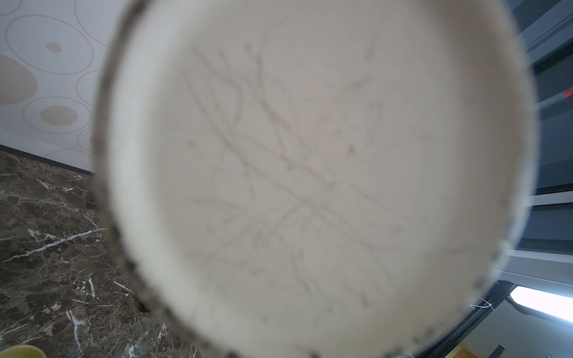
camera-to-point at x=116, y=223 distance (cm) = 6.4
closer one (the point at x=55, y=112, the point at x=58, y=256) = point at x=58, y=256
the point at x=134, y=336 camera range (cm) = 42.7
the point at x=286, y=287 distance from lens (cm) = 7.6
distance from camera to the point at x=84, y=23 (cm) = 35.4
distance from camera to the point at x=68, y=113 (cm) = 45.5
